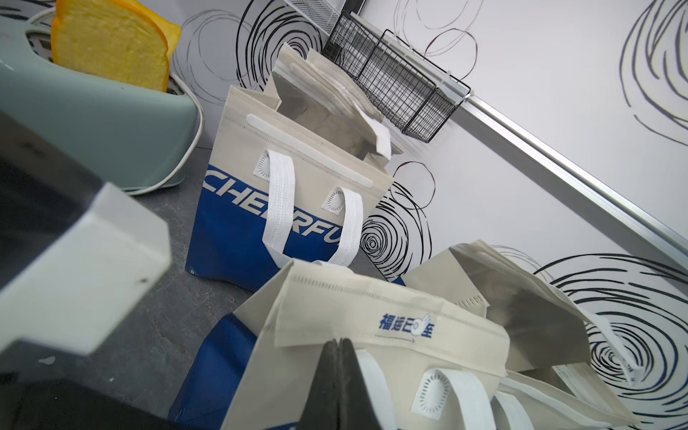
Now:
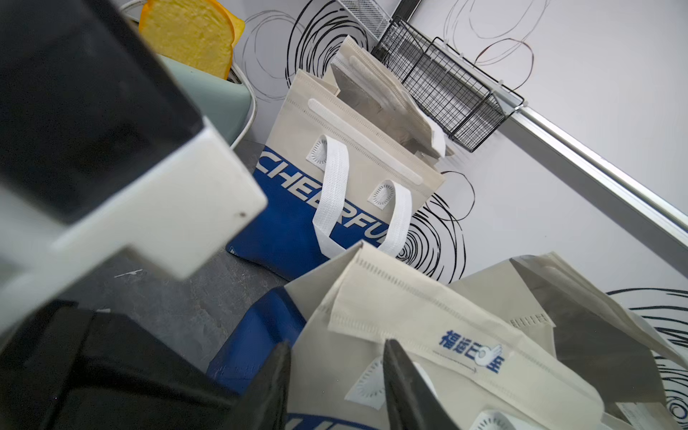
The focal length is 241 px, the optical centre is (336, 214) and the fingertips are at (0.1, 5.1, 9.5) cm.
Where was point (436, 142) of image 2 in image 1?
[380, 146]
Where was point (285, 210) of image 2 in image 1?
[240, 225]
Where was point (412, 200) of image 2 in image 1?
[364, 204]
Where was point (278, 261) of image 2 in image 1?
[240, 276]
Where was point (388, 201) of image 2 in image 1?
[342, 206]
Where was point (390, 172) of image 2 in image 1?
[339, 178]
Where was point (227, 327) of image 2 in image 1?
[191, 351]
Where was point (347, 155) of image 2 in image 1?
[292, 168]
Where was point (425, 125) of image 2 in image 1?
[370, 129]
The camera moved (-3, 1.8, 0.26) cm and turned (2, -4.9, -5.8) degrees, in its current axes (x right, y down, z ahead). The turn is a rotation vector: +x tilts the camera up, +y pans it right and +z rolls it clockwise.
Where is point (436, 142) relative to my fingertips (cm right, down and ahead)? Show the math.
Match in image 1: (380, 146)
Lens distortion: small
With the camera's turn undone = (380, 146) rotated by (-2, 4.9, 5.8) degrees = (408, 160)
Shift in x = 408 − 436 = -28 px
Pixels from centre = 408 − 336 = 72 px
Depth = (focal length × move right − pixels from centre × move ahead) ÷ shift = (241 × (-3) − 72 × 0.26) ÷ (-28) = (-723 − 18.72) ÷ (-28) = -741.72 ÷ (-28) = 26.5 cm
Right of the camera ≈ 11.0 cm
Down from the camera ≈ -7.3 cm
Offset = (right, down, depth) − fingertips = (11.0, -7.3, 26.5) − (0.1, 5.1, 9.5) = (10.9, -12.4, 17.0) cm
Would closing now pinch that exact spot? no
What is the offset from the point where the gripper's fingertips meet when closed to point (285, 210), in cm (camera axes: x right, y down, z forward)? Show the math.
Match in image 1: (240, 225)
Lens distortion: small
With the camera's turn undone = (240, 225) rotated by (-2, 4.9, 5.8) degrees = (262, 225)
Shift in x = 262 − 285 = -23 px
Pixels from centre = 262 − 336 = -74 px
Depth = (focal length × move right − pixels from centre × move ahead) ÷ shift = (241 × (-3) − (-74) × 0.26) ÷ (-23) = (-723 − (-19.24)) ÷ (-23) = -703.76 ÷ (-23) = 30.6 cm
Right of the camera = (x − centre x) × depth ÷ focal length = (285 − 336) × 30.6 ÷ 241 = -6.5 cm
Down from the camera = (y − centre y) × depth ÷ focal length = (210 − 214) × 30.6 ÷ 241 = -0.5 cm
Offset = (right, down, depth) − fingertips = (-6.5, -0.5, 30.6) − (0.1, 5.1, 9.5) = (-6.6, -5.6, 21.1) cm
Would closing now pinch that exact spot? no
